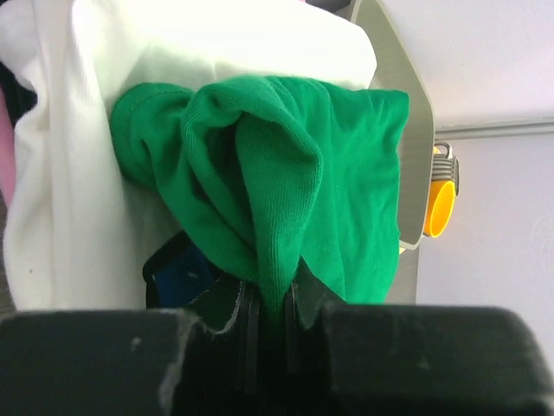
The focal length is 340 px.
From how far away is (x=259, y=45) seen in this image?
182 mm

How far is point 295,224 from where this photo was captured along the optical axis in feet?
0.35

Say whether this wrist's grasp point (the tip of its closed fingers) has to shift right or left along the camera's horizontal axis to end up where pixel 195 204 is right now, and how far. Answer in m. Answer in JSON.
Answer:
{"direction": "left", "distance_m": 0.024}

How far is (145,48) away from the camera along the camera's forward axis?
123mm

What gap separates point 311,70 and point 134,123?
0.446 ft

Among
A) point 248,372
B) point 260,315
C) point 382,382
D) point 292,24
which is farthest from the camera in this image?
point 292,24

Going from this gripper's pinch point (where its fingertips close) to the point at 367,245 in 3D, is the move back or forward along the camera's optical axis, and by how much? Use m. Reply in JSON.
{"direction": "forward", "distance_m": 0.071}

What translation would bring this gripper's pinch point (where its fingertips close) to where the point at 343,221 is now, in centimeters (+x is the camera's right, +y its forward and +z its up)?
(4.3, 5.5, 1.1)

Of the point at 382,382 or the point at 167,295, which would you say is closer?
the point at 382,382

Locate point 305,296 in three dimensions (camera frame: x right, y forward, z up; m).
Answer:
(0.007, 0.086, -0.022)

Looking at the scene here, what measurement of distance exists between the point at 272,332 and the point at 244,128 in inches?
2.59

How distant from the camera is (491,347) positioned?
0.03 metres

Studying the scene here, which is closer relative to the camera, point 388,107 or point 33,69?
point 33,69

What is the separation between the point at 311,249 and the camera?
167 mm

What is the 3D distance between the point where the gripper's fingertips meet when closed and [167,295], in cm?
4.6

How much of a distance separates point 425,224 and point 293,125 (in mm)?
589

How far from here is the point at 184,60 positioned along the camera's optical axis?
0.14 m

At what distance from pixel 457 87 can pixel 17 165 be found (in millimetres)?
663

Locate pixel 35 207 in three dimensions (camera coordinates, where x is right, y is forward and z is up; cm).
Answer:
(-7.9, 10.9, 0.1)

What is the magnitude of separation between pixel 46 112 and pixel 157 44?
0.159ft

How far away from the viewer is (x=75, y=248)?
11.0 cm

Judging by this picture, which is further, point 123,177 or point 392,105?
point 392,105

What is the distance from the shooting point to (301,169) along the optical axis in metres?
0.11

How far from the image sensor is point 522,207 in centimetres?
76.3

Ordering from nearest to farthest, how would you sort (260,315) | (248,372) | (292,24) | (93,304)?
1. (248,372)
2. (260,315)
3. (93,304)
4. (292,24)

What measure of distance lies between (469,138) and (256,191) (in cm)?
88.7

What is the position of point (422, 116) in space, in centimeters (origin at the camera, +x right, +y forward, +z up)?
(25.1, 58.4, 16.1)
